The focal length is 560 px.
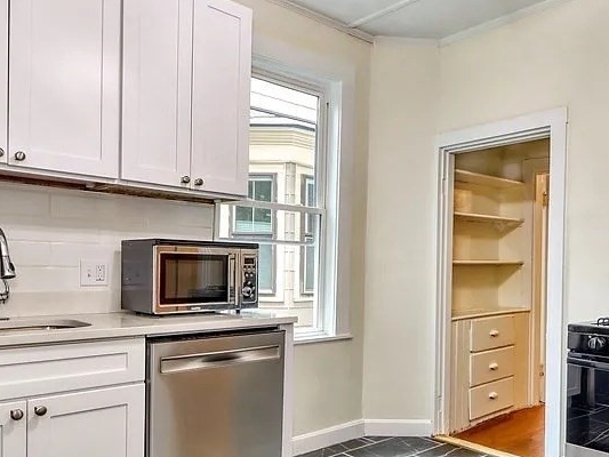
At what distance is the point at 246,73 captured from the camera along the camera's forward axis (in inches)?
113

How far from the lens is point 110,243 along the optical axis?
108 inches

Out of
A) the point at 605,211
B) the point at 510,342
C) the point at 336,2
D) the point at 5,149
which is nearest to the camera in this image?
the point at 5,149

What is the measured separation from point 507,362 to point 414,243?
4.26 ft

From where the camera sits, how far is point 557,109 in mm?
3112

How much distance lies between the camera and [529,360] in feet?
14.2

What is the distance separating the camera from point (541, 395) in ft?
14.6

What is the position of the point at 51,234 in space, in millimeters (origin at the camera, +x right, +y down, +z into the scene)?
(-1082, 42, 2593)

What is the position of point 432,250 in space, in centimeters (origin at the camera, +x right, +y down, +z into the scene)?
(88, 16, 372)

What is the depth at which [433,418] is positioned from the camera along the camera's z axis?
360 centimetres

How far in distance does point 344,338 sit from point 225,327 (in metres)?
1.45

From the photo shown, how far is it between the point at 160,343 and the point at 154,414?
265mm

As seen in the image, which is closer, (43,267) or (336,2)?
(43,267)

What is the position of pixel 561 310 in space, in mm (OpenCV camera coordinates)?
(1450, 459, 2969)

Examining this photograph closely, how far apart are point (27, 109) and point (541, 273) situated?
12.6 ft

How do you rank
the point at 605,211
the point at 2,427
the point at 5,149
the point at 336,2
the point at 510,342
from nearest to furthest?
the point at 2,427
the point at 5,149
the point at 605,211
the point at 336,2
the point at 510,342

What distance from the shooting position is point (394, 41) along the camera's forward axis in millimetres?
3859

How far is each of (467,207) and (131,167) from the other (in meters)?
2.56

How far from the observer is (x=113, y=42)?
2.47 metres

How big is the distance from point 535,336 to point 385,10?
2.74 metres

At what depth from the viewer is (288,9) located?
3.48 meters

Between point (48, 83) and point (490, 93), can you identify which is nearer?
point (48, 83)

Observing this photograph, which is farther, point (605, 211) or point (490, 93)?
point (490, 93)
